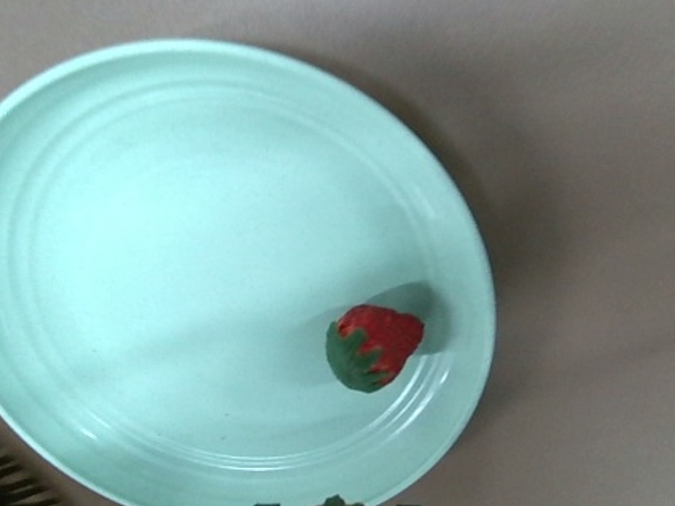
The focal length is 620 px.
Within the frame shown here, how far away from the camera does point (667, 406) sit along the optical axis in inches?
9.79

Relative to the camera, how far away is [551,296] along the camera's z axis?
23.5 cm

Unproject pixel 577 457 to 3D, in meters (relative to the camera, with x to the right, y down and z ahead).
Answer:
(0.107, 0.092, 0.263)

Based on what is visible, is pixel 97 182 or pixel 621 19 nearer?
pixel 621 19

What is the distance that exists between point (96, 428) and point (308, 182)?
0.464 feet

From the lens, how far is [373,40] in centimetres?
20.7

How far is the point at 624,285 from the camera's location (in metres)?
0.230

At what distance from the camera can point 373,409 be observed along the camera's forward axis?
252mm

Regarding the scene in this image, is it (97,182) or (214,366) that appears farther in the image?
(214,366)

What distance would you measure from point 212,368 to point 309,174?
0.304 feet

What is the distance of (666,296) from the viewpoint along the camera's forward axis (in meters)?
0.230

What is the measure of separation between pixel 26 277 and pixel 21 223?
0.073 feet

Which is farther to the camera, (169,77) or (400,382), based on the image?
(400,382)

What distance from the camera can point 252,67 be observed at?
0.194 metres

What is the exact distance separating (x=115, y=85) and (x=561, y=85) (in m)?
0.145

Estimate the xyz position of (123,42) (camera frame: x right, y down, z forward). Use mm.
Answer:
(-71, -69, 215)

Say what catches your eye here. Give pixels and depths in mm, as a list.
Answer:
- plate (85,237): 238 mm

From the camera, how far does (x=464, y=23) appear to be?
20.2 cm
